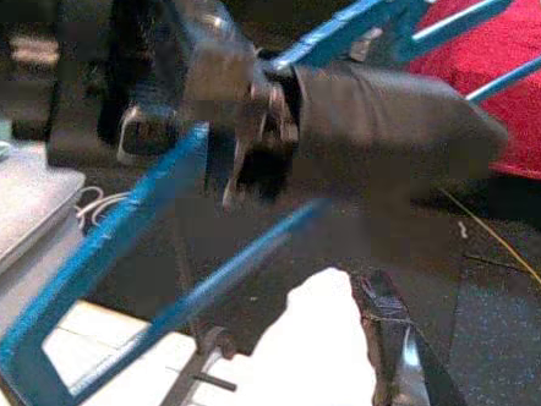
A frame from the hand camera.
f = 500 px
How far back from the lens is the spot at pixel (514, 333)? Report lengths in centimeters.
103.5 centimeters
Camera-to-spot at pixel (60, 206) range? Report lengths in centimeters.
90.5 centimeters
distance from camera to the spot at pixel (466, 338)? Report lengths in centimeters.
102.6 centimeters
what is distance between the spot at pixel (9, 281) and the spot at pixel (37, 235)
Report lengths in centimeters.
9.0 centimeters
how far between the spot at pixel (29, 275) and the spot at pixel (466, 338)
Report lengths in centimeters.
87.3 centimeters
